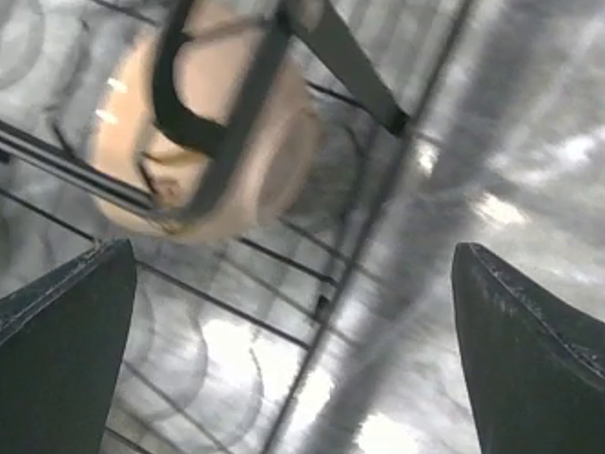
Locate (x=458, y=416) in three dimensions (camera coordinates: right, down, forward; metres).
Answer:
(0.077, 0.093, 0.359)

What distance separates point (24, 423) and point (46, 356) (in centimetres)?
1.0

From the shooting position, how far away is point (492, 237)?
359 mm

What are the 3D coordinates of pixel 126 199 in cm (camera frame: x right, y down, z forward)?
(-5.5, -0.9, 22.7)

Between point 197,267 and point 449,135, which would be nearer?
point 449,135

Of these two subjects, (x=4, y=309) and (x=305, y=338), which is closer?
(x=4, y=309)

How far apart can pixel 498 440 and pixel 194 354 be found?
0.34 metres

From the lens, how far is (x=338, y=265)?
0.40m

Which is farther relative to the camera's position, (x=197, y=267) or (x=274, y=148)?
(x=197, y=267)

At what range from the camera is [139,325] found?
1.491ft

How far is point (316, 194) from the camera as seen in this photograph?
1.334ft

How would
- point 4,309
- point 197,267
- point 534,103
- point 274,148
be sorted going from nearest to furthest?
point 4,309, point 274,148, point 534,103, point 197,267

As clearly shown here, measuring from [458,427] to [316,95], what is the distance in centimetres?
19.5

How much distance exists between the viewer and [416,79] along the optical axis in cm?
38.6

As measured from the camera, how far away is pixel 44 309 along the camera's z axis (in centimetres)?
10.6

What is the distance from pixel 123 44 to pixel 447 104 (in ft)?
0.78

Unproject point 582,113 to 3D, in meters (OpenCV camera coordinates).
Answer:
(0.137, -0.055, 0.345)

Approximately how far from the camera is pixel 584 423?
0.254 feet

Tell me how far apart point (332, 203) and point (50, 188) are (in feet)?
0.72

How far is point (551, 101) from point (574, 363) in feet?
0.96

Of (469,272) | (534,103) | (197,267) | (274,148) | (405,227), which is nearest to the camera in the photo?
(469,272)

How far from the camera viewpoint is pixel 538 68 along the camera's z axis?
1.171ft

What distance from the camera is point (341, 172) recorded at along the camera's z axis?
1.315 feet
